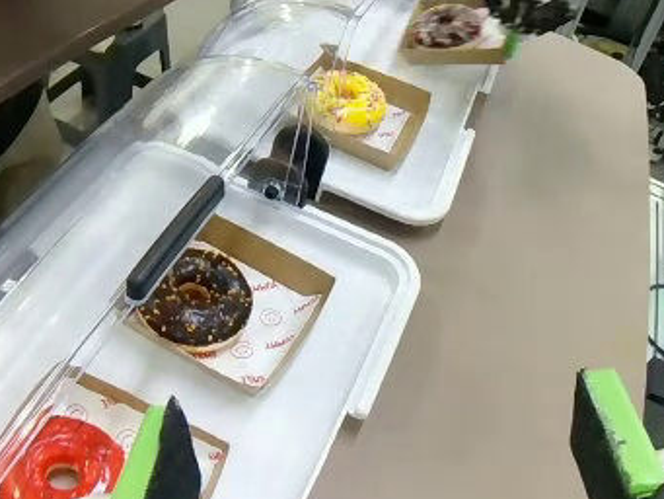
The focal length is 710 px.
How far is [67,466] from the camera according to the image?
431 mm

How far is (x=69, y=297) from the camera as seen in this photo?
36.5 centimetres

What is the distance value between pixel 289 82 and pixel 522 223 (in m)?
0.341

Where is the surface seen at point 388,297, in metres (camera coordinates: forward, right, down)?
(0.614, 0.049, 0.042)

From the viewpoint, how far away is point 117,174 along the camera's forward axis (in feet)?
1.411

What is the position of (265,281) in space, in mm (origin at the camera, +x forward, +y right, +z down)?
(595, -56, 27)

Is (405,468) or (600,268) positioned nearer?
(405,468)

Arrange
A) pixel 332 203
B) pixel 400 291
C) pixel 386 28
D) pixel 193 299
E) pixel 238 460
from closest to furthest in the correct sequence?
pixel 238 460, pixel 193 299, pixel 400 291, pixel 332 203, pixel 386 28

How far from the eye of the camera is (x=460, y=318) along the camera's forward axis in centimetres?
63.5

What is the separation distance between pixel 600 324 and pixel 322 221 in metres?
0.296

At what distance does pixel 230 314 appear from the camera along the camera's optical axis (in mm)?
548

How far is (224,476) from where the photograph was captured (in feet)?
1.571

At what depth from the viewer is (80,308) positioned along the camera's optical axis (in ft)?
1.184

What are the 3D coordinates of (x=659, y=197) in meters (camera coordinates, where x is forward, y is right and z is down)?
(1.082, 0.541, -0.078)

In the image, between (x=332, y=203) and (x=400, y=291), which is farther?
(x=332, y=203)

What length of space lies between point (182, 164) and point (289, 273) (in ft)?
0.622

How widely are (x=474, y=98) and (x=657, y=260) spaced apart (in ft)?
1.273

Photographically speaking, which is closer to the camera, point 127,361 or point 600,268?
point 127,361

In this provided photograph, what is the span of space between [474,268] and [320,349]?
19.5cm

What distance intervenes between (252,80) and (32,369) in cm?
26.0

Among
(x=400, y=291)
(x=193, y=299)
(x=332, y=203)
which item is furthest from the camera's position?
(x=332, y=203)

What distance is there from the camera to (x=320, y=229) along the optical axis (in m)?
0.636

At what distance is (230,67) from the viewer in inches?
19.82
